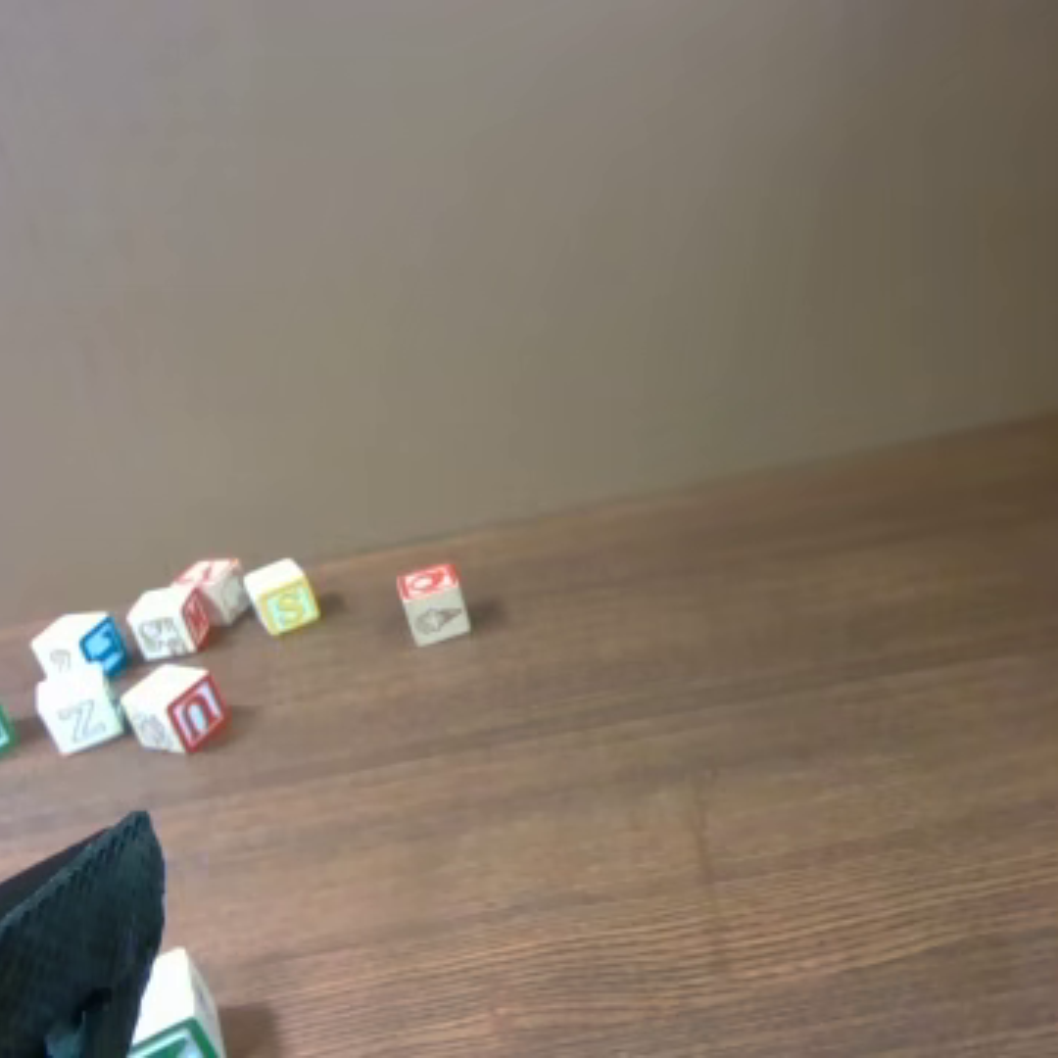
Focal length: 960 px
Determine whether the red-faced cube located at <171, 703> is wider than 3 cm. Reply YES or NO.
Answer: YES
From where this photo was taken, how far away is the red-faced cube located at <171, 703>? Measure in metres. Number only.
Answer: 0.445
